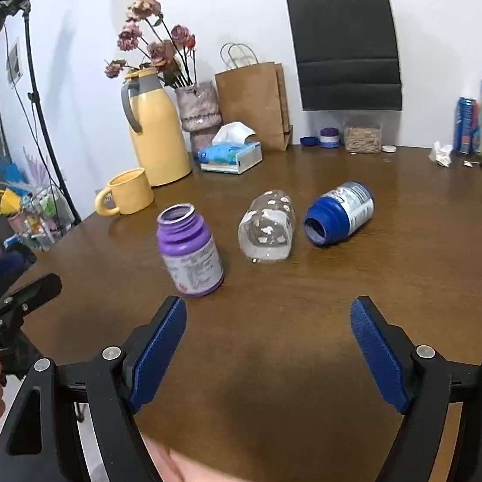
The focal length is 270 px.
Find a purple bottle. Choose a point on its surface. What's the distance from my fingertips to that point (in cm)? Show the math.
Where the fingertips would meet: at (271, 299), depth ≈ 12.9 cm
Purple bottle: at (187, 248), depth ≈ 26.6 cm
Forward = object depth − fingertip depth = 26.6 − 12.9 = 13.7 cm
Right of the fingertips ≈ -8.6 cm
Down from the fingertips ≈ -1.3 cm
Straight-line distance = √(forward² + right² + down²) = √(13.7² + (-8.6)² + (-1.3)²) = 16.2 cm
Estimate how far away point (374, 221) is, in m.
0.386
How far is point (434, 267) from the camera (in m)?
0.280
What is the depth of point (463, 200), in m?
0.396
